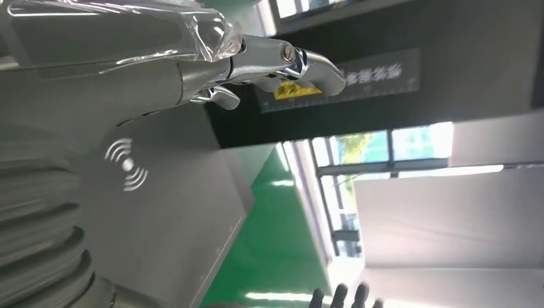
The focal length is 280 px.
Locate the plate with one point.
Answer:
[186,192]

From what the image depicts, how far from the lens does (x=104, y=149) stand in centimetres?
24.5

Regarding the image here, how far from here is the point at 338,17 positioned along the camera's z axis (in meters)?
0.281
